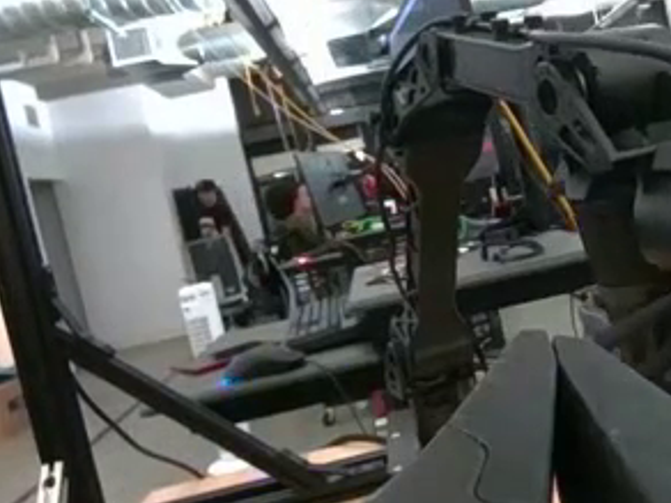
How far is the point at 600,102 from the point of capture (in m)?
0.352

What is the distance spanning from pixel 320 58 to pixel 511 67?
4458 mm

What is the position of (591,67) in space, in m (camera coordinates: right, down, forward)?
(0.127, -0.092, 0.354)

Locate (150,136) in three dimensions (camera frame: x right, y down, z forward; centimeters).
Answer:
(-119.3, -77.0, 528.2)

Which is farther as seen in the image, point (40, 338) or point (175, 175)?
point (175, 175)

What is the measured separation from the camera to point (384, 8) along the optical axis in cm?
464.4

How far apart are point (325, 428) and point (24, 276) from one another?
436 millimetres

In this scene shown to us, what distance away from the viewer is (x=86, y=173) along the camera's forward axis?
5.322 meters

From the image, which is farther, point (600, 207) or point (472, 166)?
point (472, 166)

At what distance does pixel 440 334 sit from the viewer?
0.725 m

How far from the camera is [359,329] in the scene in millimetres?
1195

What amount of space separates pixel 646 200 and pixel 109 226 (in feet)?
17.050

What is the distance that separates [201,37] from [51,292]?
4492 millimetres

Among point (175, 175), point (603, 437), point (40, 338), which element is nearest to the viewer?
point (603, 437)

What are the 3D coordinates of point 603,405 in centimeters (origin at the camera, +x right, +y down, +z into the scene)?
(2.8, 1.6, 7.6)

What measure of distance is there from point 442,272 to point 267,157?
450.9cm

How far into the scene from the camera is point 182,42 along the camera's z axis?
198.87 inches

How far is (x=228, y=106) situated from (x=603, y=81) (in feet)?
16.520

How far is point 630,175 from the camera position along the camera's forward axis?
13.41 inches

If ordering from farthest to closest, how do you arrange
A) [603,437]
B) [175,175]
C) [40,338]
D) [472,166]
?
[175,175], [40,338], [472,166], [603,437]

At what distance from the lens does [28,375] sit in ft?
2.581

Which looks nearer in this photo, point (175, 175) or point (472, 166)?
point (472, 166)

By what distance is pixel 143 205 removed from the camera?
5.252 m
